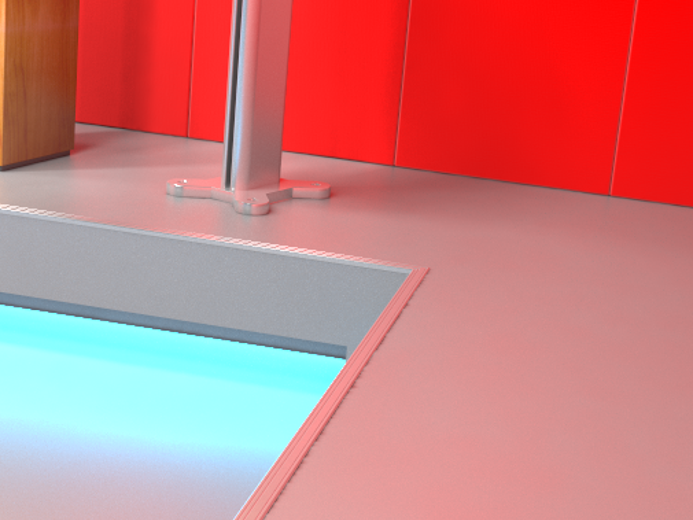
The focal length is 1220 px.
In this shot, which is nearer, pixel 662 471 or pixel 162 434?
pixel 662 471

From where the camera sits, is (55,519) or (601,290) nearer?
(55,519)

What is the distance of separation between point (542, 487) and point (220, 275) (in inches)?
37.1

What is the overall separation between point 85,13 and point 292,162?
62 cm

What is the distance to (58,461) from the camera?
1.84 meters

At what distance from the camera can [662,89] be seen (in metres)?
2.61

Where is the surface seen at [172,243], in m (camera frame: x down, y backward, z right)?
(-0.03, -2.12, -0.30)

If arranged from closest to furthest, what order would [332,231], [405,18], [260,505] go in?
[260,505] → [332,231] → [405,18]

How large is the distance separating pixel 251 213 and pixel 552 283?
595 millimetres

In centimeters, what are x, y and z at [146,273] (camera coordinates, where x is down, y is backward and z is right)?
(2, -215, -34)

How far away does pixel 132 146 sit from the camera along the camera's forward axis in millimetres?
2778

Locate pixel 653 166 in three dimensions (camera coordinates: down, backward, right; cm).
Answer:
(-21, -266, 69)

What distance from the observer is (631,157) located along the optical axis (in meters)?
2.67

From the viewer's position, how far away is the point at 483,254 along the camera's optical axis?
216 cm

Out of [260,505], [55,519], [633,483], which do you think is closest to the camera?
[260,505]

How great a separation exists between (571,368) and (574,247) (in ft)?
2.10

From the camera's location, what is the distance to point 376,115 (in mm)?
2789

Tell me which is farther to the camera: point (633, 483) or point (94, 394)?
point (94, 394)

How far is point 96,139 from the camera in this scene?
2.81 m

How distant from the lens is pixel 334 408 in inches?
57.4

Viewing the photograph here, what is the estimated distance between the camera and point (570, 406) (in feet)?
4.99

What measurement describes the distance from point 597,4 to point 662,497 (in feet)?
5.09

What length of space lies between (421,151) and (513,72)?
0.28 m
